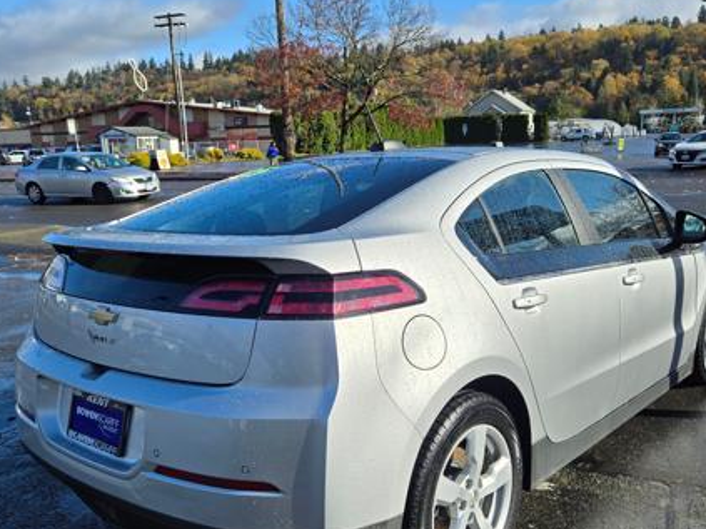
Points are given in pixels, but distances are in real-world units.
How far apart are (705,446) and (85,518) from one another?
321 cm

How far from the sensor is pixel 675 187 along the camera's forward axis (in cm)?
2165

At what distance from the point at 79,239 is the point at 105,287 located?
1.13 ft

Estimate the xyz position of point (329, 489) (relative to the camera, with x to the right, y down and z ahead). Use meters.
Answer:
(-0.07, 0.67, 2.19)

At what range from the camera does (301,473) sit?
7.13 feet

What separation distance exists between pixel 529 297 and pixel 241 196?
1.31 meters

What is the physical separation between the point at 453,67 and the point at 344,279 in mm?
45575

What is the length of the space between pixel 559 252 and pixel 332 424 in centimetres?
150

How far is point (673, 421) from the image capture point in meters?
4.40

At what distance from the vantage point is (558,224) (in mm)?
3346

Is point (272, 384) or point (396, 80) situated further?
point (396, 80)

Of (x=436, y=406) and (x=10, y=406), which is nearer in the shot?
(x=436, y=406)

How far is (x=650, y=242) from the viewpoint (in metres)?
4.01

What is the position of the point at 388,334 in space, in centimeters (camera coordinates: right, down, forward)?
(11, 22, 232)

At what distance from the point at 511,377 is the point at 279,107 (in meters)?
31.4

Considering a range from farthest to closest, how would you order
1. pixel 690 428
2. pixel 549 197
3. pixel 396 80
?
1. pixel 396 80
2. pixel 690 428
3. pixel 549 197

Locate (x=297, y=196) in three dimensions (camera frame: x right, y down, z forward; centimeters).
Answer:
(-22, -28, 309)

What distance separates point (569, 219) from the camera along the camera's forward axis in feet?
11.3

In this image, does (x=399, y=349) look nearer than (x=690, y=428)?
Yes

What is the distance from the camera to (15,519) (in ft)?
11.2

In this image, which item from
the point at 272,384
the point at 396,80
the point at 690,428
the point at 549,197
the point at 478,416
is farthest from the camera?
the point at 396,80

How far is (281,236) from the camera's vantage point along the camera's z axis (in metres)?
2.52

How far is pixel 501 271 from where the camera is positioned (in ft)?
9.30
